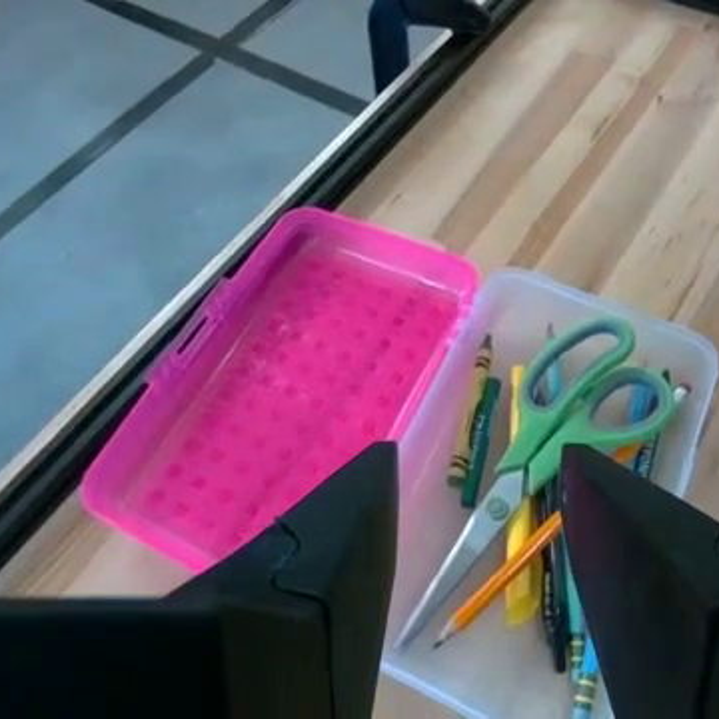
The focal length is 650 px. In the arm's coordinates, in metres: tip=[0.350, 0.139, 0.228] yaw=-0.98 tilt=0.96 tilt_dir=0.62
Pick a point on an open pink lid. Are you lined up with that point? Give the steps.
Open pink lid: pixel (286, 380)
Going straight down, the gripper lands at: (479, 690)
Gap right in the image ≈ -0.107 m
Gap up in the image ≈ 0.164 m
Image right, in the arm's axes = (cos(yaw), sin(yaw)) = (cos(-0.98), sin(-0.98)) = (0.557, -0.830)
Image up, in the arm's axes = (-sin(yaw), cos(yaw)) = (0.830, 0.557)
Move = gap right * image right + gap up * image up = -0.107 * (0.557, -0.830) + 0.164 * (0.830, 0.557) = (0.077, 0.180) m
New position = tip + move = (0.350, 0.139) + (0.077, 0.180) = (0.427, 0.319) m
Length of the move = sqrt(0.077^2 + 0.180^2) = 0.196 m
Lined up (within 0.02 m)? 0.196 >= 0.02, so no
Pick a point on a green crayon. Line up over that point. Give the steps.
Green crayon: pixel (478, 416)
Going straight down, the gripper lands at: (479, 690)
Gap right in the image ≈ 0.005 m
Gap up in the image ≈ 0.135 m
Image right, in the arm's axes = (cos(yaw), sin(yaw)) = (cos(-0.98), sin(-0.98)) = (0.557, -0.830)
Image up, in the arm's axes = (-sin(yaw), cos(yaw)) = (0.830, 0.557)
Move = gap right * image right + gap up * image up = 0.005 * (0.557, -0.830) + 0.135 * (0.830, 0.557) = (0.115, 0.071) m
New position = tip + move = (0.350, 0.139) + (0.115, 0.071) = (0.465, 0.210) m
Length of the move = sqrt(0.115^2 + 0.071^2) = 0.135 m
Lined up to begin with (within 0.02 m)? 0.135 >= 0.02, so no
